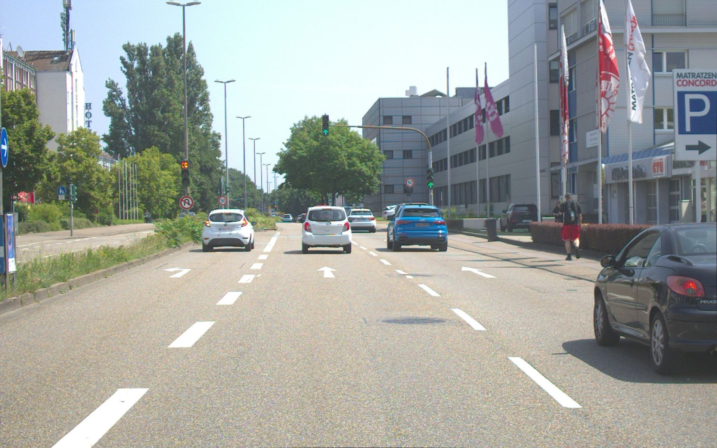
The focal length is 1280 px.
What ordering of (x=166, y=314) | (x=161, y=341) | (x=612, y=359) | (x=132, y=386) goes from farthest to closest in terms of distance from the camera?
1. (x=166, y=314)
2. (x=161, y=341)
3. (x=612, y=359)
4. (x=132, y=386)

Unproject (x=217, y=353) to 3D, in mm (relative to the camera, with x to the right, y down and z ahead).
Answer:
(-1423, 1374, 13174)

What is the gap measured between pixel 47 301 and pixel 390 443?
41.4 feet

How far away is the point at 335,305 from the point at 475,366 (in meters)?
7.52

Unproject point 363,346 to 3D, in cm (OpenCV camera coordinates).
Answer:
(9, 138, 1401)

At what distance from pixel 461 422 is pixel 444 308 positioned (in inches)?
400

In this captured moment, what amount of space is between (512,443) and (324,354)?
16.3ft

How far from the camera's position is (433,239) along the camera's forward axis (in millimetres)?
42222

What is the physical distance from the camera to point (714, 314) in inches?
415

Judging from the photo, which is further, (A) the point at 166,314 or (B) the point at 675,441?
(A) the point at 166,314

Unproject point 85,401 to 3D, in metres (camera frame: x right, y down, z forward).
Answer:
(-2.09, 1.39, 9.87)

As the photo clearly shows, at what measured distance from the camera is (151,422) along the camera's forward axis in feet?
30.1

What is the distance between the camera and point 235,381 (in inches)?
437

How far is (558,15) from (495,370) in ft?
230

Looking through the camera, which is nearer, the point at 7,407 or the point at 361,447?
the point at 361,447

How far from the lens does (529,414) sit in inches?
376

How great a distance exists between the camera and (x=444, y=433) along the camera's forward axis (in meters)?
8.75

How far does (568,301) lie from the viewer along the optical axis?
2071 centimetres

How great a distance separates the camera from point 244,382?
1116 centimetres

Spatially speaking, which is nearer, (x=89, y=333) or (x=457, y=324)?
(x=89, y=333)

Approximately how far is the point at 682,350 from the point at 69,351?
20.3ft

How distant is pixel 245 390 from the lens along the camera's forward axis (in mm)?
10663

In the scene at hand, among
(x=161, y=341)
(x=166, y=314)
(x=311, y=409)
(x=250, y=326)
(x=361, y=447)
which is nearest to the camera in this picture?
(x=361, y=447)
